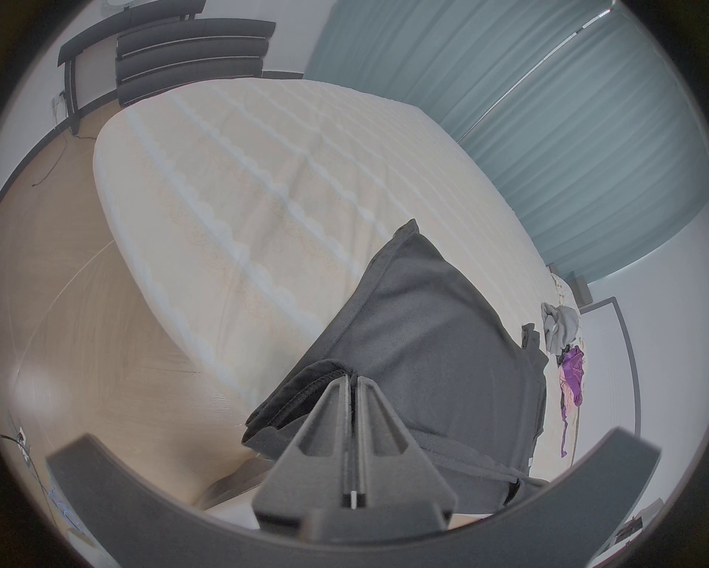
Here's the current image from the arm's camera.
The camera is separated from the surface at x=372, y=352 by 164 millimeters.
Measured in 3D, the distance from the surface at x=201, y=250 to the surface at x=242, y=318 is 68 millimeters.
The distance between the lens and the surface at x=201, y=250 is 131 millimeters.
Of the surface at x=395, y=328 and the surface at x=204, y=374, the camera is closer to the surface at x=204, y=374.
Comparing the surface at x=374, y=354 and the surface at x=269, y=350, the more distant object is the surface at x=374, y=354.
In camera coordinates, the surface at x=242, y=318 has a depth of 132 millimeters.
